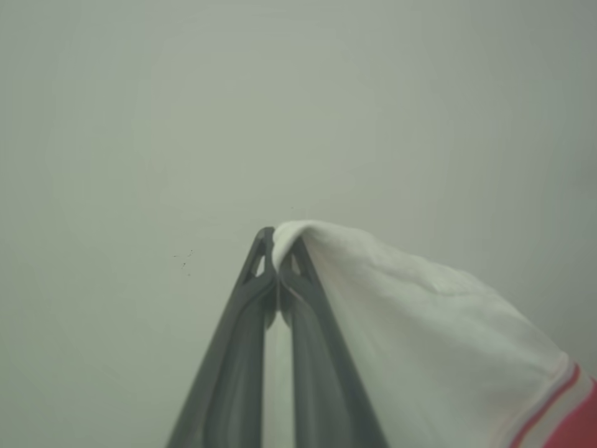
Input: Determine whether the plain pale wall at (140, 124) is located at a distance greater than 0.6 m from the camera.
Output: No
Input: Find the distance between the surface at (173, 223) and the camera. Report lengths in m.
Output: About 0.406 m
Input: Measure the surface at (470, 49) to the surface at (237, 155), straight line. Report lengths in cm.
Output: About 38.2 cm
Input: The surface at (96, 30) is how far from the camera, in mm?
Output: About 361 mm
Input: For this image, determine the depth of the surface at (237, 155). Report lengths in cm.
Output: About 41.5 cm
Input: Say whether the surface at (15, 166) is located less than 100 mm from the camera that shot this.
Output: No
